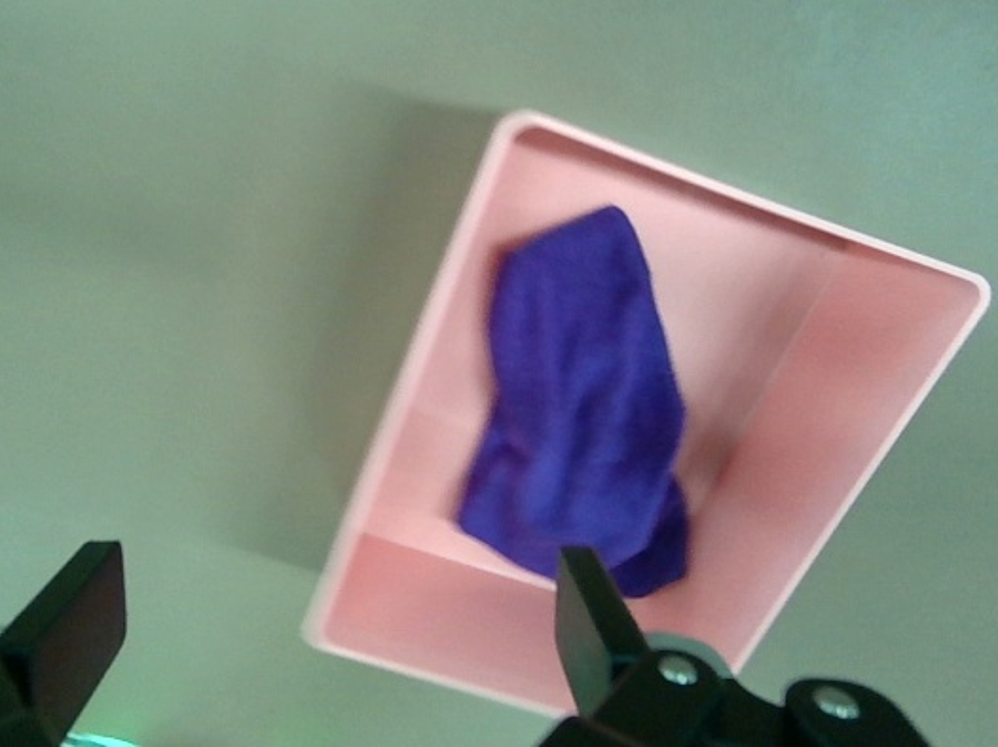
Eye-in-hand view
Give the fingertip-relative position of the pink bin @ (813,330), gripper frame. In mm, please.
260mm right, then 7mm up, then 270mm forward
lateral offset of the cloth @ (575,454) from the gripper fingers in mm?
123mm right
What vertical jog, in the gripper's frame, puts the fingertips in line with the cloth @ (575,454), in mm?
71mm down
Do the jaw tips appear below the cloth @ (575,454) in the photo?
yes
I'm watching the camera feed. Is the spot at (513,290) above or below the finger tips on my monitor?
above
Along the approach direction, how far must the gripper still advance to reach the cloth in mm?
278mm
